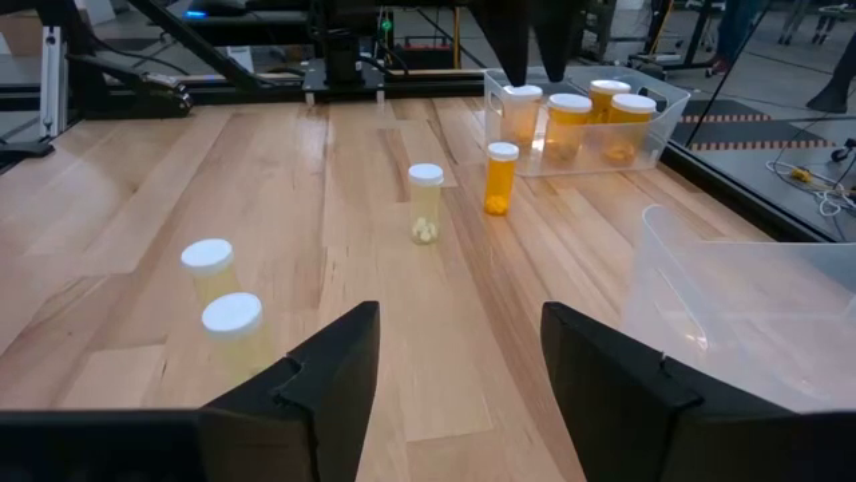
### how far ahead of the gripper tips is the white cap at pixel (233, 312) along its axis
9 centimetres

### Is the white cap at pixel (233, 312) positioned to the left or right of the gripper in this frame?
Left

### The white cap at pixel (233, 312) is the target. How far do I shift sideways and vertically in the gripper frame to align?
Left: 10 centimetres, down: 5 centimetres

